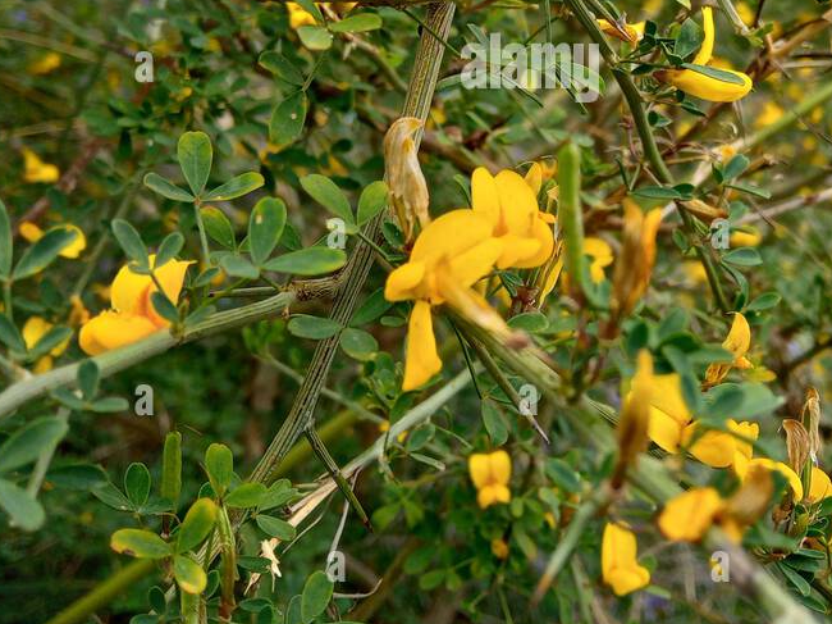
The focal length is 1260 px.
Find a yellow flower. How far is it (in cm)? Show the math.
Location: (444, 283)
Edges: (403, 388), (472, 210)
Apparent size = √((472 − 403)² + (388 − 210)²) = 191 px
Real size ≈ 2.1 cm
Depth = focal length × real size / apparent size = 1260 × 2.1 / 191 = 13.9 cm
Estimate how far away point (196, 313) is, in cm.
14.3
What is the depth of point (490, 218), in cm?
14.5
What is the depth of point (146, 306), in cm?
14.7
